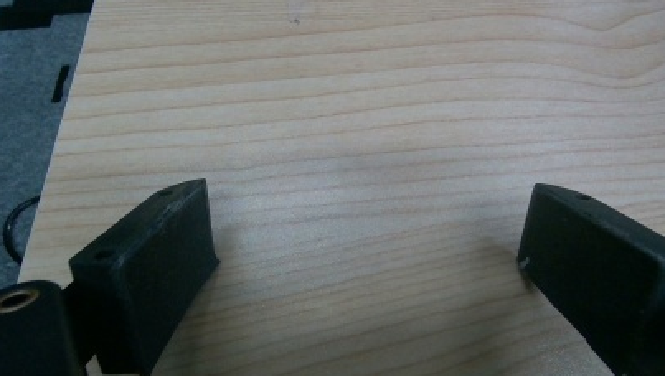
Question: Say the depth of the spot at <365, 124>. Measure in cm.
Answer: 12.2 cm

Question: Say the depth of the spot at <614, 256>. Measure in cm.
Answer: 6.5 cm

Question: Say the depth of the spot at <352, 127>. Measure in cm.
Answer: 12.2 cm

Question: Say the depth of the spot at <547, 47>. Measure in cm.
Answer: 13.8 cm

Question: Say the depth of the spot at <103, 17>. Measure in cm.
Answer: 14.2 cm

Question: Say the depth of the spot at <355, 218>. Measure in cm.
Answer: 10.8 cm

